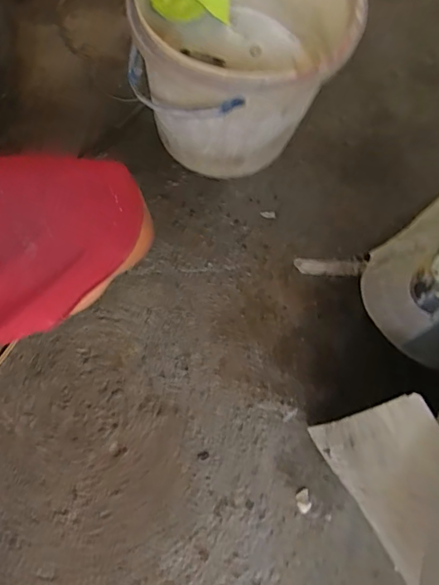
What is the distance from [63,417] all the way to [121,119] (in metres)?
0.517

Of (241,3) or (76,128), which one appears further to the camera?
(76,128)

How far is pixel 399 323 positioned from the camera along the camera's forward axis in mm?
626

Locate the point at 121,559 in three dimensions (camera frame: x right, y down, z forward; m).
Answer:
(-0.139, 0.348, 0.685)

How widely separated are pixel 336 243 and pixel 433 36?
0.455 m

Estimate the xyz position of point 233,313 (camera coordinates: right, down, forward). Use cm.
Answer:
(1.8, 2.5, 75.7)

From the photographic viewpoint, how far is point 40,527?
0.679 metres

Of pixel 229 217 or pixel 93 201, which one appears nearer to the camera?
pixel 93 201

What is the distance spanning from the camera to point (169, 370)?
0.734 metres

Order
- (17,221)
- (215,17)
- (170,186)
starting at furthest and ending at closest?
(170,186) → (215,17) → (17,221)

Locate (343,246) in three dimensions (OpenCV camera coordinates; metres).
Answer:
(0.209, -0.088, 0.799)

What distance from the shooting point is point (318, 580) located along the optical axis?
0.710 meters

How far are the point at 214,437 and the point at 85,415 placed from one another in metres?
0.195

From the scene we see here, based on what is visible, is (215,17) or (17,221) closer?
(17,221)

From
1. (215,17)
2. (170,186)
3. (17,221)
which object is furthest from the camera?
(170,186)

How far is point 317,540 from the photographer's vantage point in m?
0.718

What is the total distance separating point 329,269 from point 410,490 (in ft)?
1.143

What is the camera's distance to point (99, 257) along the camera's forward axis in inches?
15.91

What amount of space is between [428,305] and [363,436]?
0.158 m

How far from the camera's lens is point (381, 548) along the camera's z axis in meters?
0.718

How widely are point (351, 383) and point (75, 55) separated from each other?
0.780 m

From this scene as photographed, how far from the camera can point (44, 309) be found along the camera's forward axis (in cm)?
42.3

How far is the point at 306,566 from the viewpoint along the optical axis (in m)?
0.713
